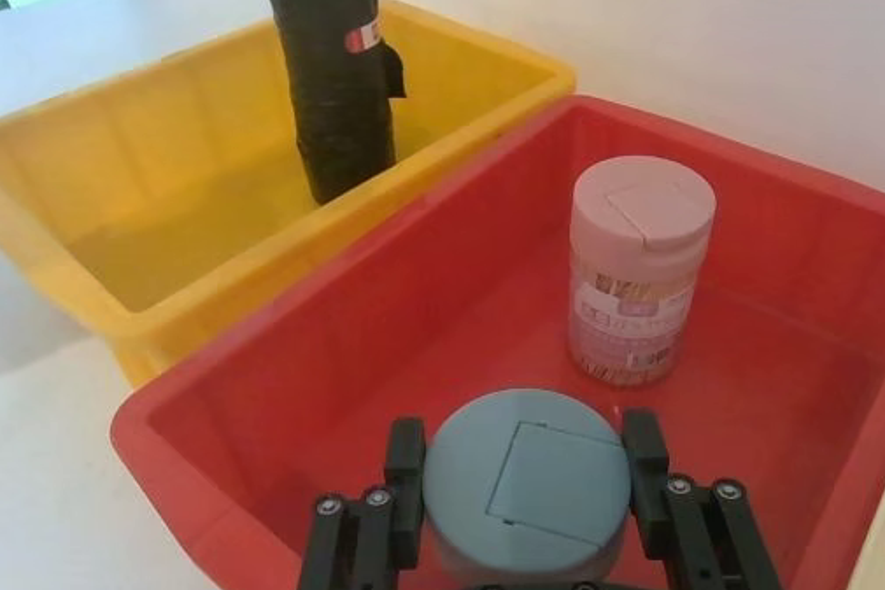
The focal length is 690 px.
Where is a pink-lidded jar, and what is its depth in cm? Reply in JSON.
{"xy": [638, 268], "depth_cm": 23.4}
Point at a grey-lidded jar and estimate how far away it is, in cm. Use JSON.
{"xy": [519, 484], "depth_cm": 16.1}
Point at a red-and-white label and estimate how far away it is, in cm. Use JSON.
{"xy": [360, 39], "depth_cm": 31.0}
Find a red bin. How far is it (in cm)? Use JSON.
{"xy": [270, 380], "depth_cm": 22.6}
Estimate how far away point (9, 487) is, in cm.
25.6
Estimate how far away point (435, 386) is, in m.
0.283
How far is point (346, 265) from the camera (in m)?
0.238
